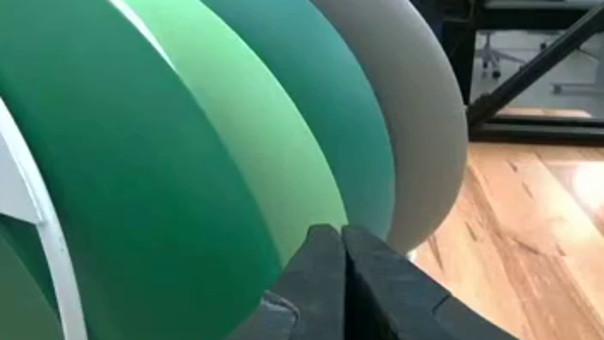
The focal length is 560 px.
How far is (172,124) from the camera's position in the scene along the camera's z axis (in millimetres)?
145

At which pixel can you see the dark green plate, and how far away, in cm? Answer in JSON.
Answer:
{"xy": [50, 170], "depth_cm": 13.8}

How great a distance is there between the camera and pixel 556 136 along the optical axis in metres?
0.747

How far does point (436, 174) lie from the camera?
32.2cm

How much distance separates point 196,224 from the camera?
0.475 feet

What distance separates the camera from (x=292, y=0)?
242 millimetres

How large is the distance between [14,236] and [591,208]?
1.825 feet

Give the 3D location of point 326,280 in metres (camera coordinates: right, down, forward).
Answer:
(0.004, 0.016, 0.080)

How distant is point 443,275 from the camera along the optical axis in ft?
1.462

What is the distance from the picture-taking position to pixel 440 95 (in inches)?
12.01

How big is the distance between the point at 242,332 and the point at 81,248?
0.090 meters

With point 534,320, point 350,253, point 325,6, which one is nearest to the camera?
point 350,253

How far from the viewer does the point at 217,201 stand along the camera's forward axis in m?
0.147

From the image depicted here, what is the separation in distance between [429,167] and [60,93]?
22.4cm

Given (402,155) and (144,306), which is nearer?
(144,306)

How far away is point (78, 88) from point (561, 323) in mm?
368

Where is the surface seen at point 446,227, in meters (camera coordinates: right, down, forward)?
(0.135, 0.053, 0.521)

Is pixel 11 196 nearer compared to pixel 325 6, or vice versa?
pixel 11 196
